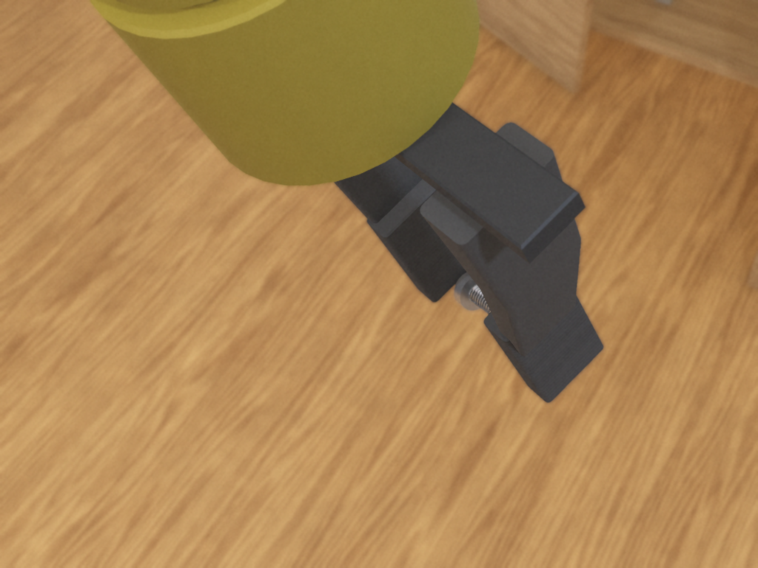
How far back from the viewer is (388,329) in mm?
1557

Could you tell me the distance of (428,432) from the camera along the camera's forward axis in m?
1.446

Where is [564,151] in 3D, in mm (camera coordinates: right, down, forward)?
(273, -196, 1798)

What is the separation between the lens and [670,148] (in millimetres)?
1803

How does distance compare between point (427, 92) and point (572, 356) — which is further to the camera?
point (572, 356)

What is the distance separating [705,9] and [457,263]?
1809mm

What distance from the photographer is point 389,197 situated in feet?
1.056

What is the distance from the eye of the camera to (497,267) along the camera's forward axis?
23.4 cm

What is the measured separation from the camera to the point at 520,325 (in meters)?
0.267

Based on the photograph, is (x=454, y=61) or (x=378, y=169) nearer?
(x=454, y=61)

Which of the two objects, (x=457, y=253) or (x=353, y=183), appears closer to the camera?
(x=457, y=253)

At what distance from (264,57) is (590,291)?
1434 mm

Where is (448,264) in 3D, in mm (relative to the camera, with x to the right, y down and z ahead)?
(20, -6, 344)

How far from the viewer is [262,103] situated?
211mm

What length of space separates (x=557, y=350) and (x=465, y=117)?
99 mm

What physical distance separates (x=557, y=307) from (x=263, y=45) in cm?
11.5

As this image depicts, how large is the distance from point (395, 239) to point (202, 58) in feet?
0.422

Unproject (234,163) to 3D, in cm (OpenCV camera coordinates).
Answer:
(-2.8, -2.4, 23.9)

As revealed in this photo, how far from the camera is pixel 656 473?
140.5 cm

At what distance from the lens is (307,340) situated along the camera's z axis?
60.80 inches
